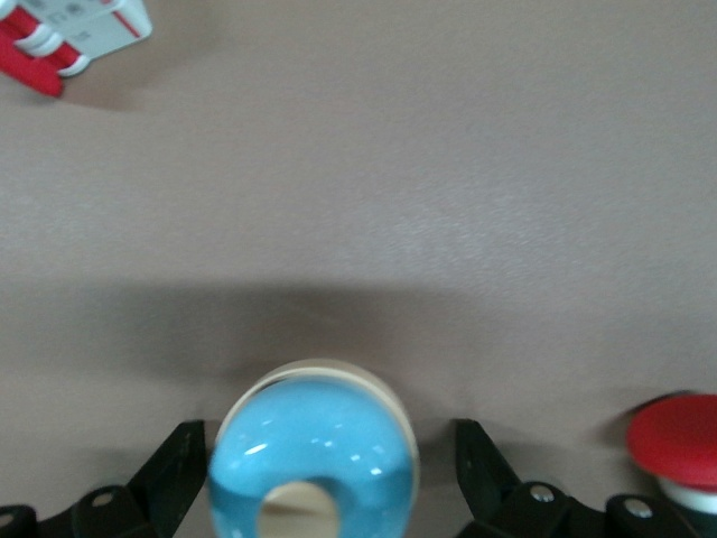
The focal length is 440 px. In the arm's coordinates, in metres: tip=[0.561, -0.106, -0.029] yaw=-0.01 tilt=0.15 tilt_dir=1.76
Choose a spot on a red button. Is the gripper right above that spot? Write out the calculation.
Red button: pixel (679, 443)
Spot straight below the gripper: (332, 428)
Offset right in the image ≈ 0.099 m
Offset up in the image ≈ 0.009 m (as if seen from straight overhead; perspective puts the point's pixel below the landing spot)
Image right, in the arm's axes = (cos(yaw), sin(yaw)) = (cos(-0.01), sin(-0.01)) = (1.000, -0.010)
Image up, in the arm's axes = (-sin(yaw), cos(yaw)) = (0.010, 1.000)
Move = offset right × image right + offset up × image up = 0.099 × (1.000, -0.010) + 0.009 × (0.010, 1.000) = (0.099, 0.008) m
Target = tip + move = (0.561, -0.106) + (0.099, 0.008) = (0.660, -0.098) m
Length of the move = √(0.099² + 0.008²) = 0.099 m
Lined up (within 0.02 m)? 0.099 ≥ 0.02, so no
